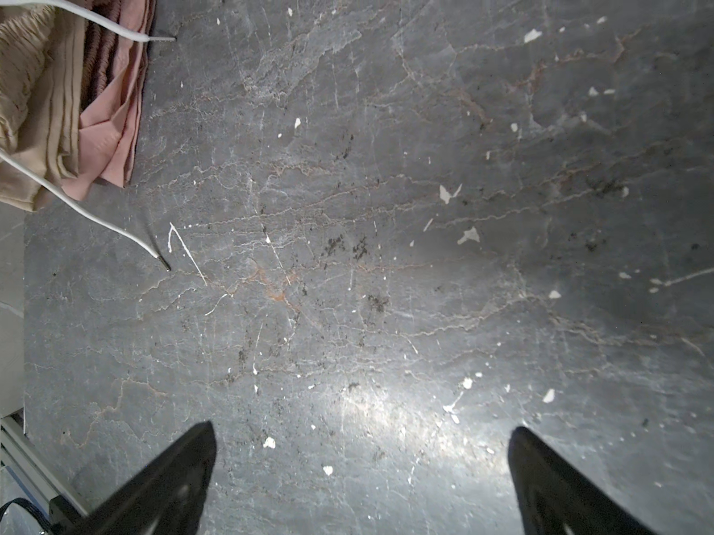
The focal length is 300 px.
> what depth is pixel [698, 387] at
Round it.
About 11 cm.
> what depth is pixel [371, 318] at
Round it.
About 18 cm.
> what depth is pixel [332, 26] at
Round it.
About 19 cm.
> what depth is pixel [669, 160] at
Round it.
About 12 cm.
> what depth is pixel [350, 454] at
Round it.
About 19 cm.
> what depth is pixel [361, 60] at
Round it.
About 18 cm.
